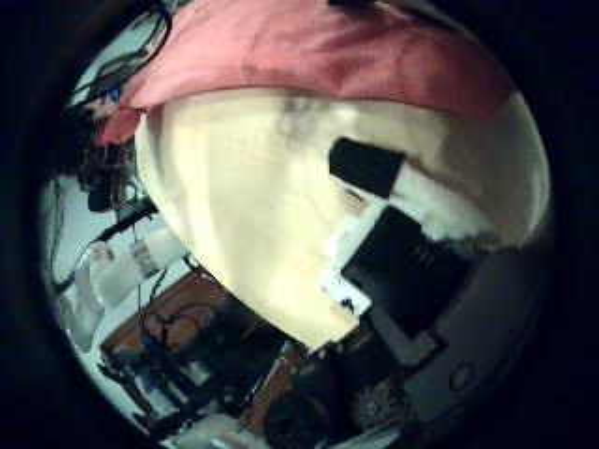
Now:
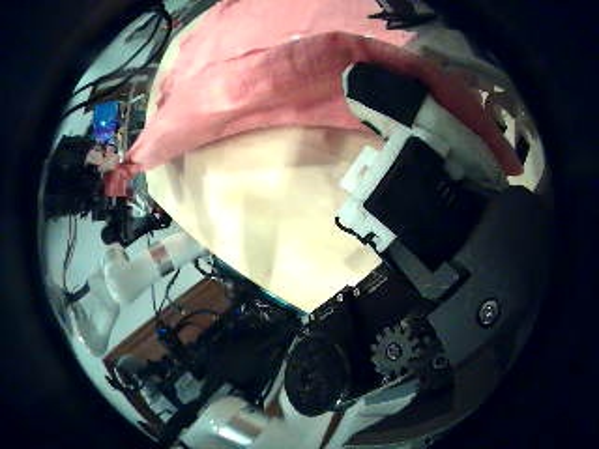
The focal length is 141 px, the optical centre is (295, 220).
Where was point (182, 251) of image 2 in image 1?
[167, 252]
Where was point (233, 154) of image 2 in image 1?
[202, 139]
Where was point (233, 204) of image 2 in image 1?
[207, 213]
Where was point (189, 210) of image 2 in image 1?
[169, 208]
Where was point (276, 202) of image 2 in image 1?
[263, 225]
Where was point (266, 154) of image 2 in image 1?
[247, 138]
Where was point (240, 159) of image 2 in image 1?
[211, 148]
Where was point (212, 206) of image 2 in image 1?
[187, 210]
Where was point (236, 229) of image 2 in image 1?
[215, 244]
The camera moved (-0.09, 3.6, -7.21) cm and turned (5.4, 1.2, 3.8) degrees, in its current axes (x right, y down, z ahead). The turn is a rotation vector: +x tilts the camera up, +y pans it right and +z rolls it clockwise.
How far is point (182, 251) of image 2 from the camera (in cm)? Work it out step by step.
In image 1: (167, 252)
Lens distortion: too large to triangulate
Depth by eye ≈ 31.8 cm
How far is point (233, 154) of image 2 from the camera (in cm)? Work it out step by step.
In image 1: (202, 139)
Lens distortion: too large to triangulate
Depth by eye ≈ 17.3 cm
